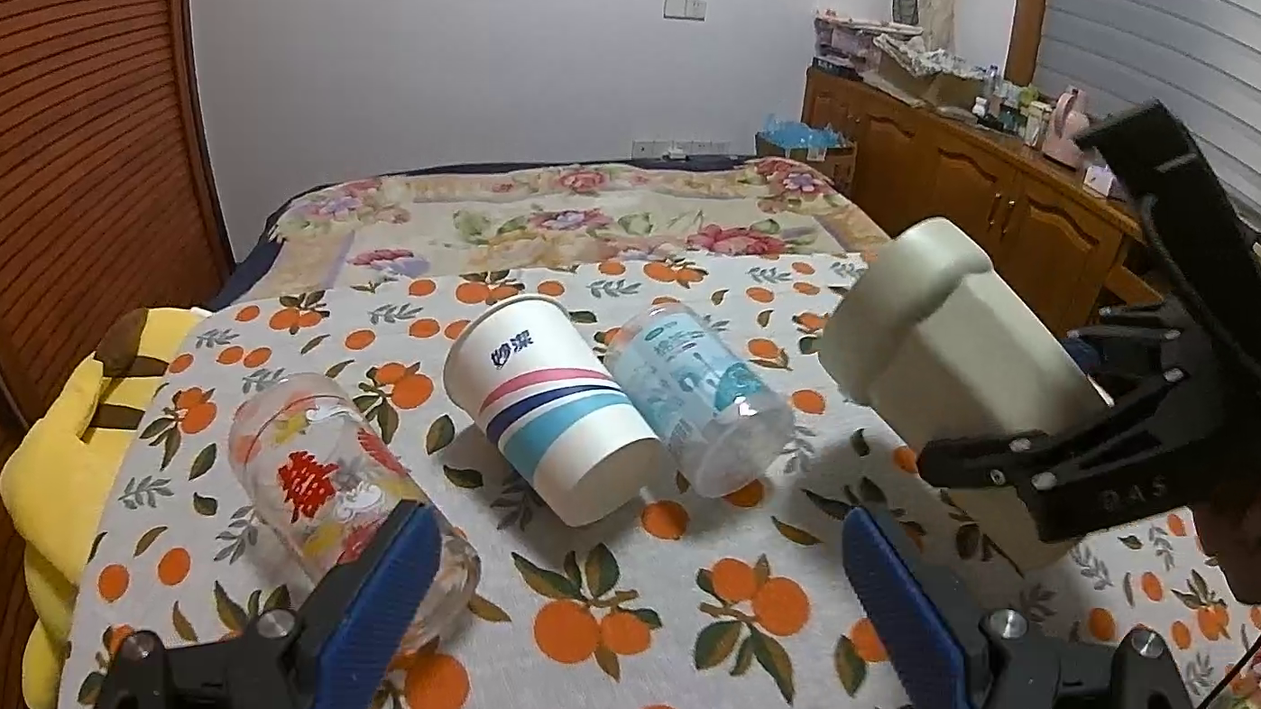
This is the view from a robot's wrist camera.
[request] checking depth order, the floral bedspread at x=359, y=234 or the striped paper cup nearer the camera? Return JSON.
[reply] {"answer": "striped paper cup"}
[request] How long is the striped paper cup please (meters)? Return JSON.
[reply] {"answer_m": 0.101}
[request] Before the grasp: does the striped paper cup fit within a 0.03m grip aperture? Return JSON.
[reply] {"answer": false}
